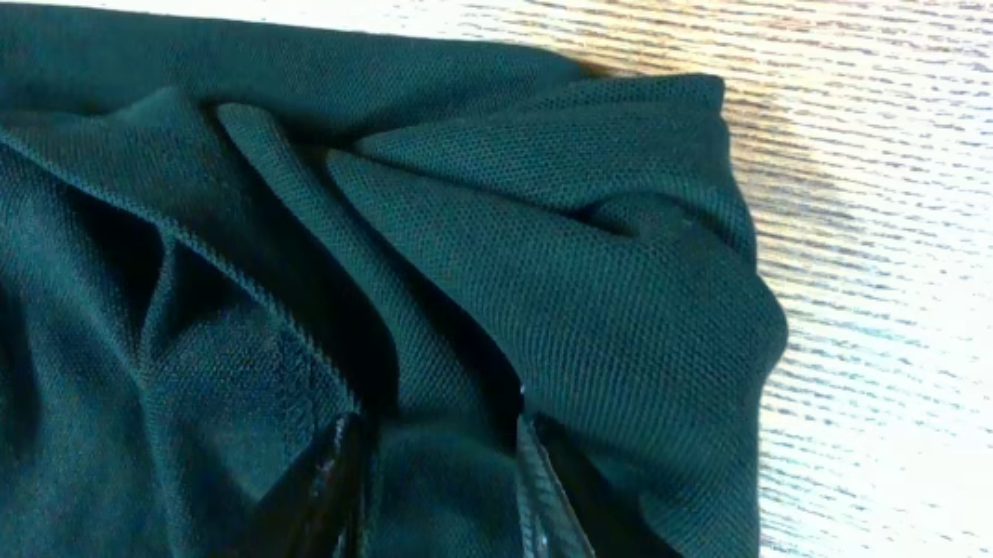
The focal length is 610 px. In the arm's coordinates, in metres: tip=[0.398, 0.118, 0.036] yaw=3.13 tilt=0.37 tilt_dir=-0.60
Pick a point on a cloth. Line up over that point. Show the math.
Cloth: pixel (233, 229)
Where the gripper would land: (460, 428)
Error right in the image ≈ -0.041 m
Error up in the image ≈ 0.031 m
Image right, in the arm's axes = (cos(yaw), sin(yaw)) = (cos(3.13), sin(3.13)) = (-1.000, 0.012)
Image up, in the arm's axes = (-sin(yaw), cos(yaw)) = (-0.012, -1.000)
Move = error right × image right + error up × image up = -0.041 × (-1.000, 0.012) + 0.031 × (-0.012, -1.000) = (0.041, -0.031) m
Target = tip + move = (0.398, 0.118) + (0.041, -0.031) = (0.439, 0.087) m
Distance to move = √(0.041² + (-0.031)²) = 0.051 m
Lined up already (within 0.02 m)? 0.051 ≥ 0.02, so no
